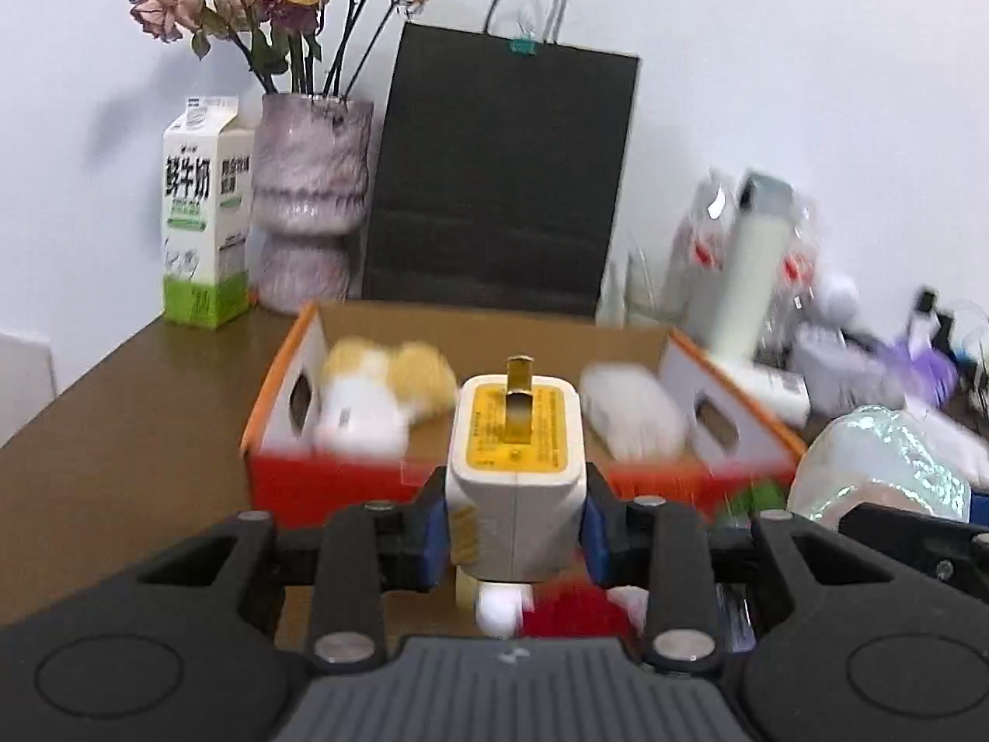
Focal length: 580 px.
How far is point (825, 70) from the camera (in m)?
0.647
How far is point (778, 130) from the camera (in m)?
0.680
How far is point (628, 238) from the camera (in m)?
0.730
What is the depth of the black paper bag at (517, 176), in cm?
60.6
